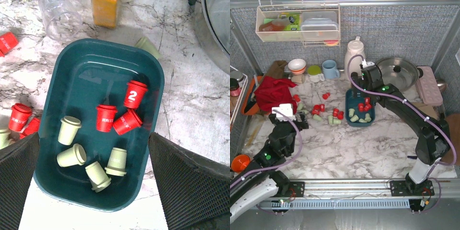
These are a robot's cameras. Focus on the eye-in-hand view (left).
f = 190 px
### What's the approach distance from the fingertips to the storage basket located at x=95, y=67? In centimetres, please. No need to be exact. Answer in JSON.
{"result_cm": 20}

